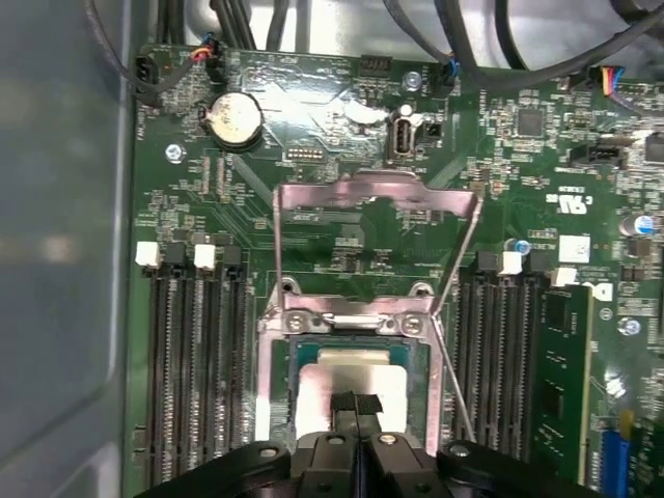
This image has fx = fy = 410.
Point (x=501, y=256) has a depth from the camera of 0.158 meters.
Point (x=153, y=141) has a depth from the camera of 0.164 meters.
Point (x=285, y=339) has a depth from the camera of 0.168 meters.
